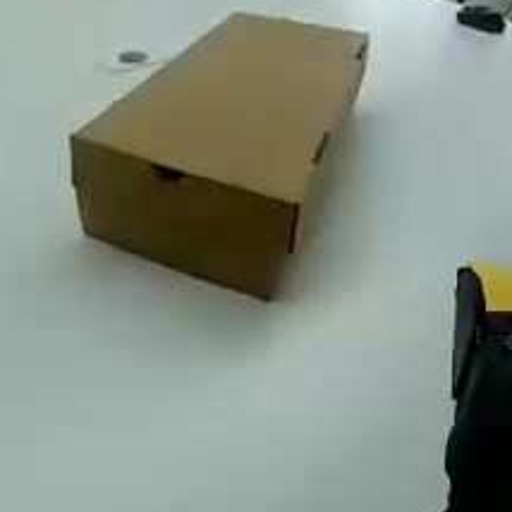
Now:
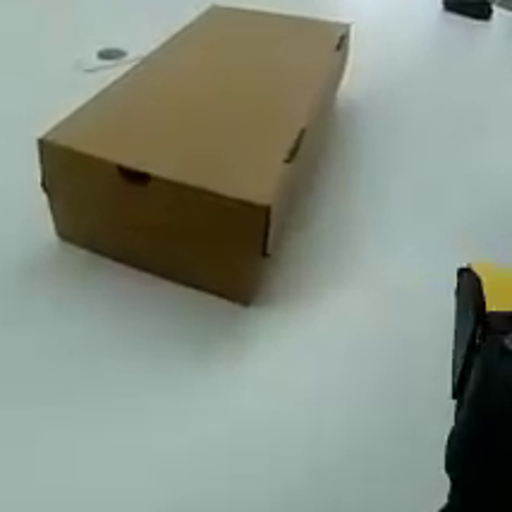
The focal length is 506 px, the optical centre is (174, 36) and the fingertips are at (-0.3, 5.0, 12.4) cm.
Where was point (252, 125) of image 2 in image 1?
[279, 127]
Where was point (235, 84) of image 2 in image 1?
[261, 88]
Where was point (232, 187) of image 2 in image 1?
[262, 185]
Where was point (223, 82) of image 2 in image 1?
[250, 86]
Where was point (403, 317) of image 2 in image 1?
[410, 319]
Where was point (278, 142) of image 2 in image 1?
[305, 144]
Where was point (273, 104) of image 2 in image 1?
[298, 108]
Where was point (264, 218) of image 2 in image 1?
[292, 216]
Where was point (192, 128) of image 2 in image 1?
[222, 128]
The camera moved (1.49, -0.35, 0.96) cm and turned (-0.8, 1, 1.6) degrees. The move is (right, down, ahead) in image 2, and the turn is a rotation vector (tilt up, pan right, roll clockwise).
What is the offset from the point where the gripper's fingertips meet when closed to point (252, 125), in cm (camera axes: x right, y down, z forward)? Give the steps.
In image 1: (279, 127)
Lens distortion: small
Corrected for the turn = (279, 127) rotated by (0.8, -1, -1.6) degrees = (272, 117)
Parallax in x = 272 − 252 = 20 px
Pixels from centre = 272 − 174 = 98 px
Depth = (focal length × move right − pixels from centre × move ahead) / parallax = (506 × 1.49 − 98 × 0.96) / 20 = (753.94 − 94.08) / 20 = 659.86 / 20 = 33.0 cm
Right of the camera ≈ 5.2 cm
Down from the camera ≈ 6.0 cm
From the fingertips = (right, down, depth) − fingertips = (5.2, 6.0, 33.0) − (-0.3, 5.0, 12.4) = (5.5, 1.0, 20.6) cm
If I closed now, would that point be between the fingertips? no
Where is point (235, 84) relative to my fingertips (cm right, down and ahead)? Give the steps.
In image 1: (261, 88)
Lens distortion: small
Corrected for the turn = (261, 88) rotated by (0.8, -1, -1.6) degrees = (253, 78)
Parallax in x = 253 − 235 = 18 px
Pixels from centre = 253 − 174 = 79 px
Depth = (focal length × move right − pixels from centre × move ahead) / parallax = (506 × 1.49 − 79 × 0.96) / 18 = (753.94 − 75.84) / 18 = 678.1 / 18 = 37.7 cm
Right of the camera = (x − centre x) × depth / focal length = (235 − 174) × 37.7 / 506 = 4.5 cm
Down from the camera = (y − centre y) × depth / focal length = (84 − 36) × 37.7 / 506 = 3.6 cm
From the fingertips = (right, down, depth) − fingertips = (4.5, 3.6, 37.7) − (-0.3, 5.0, 12.4) = (4.8, -1.4, 25.3) cm
If I closed now, would that point be between the fingertips? no
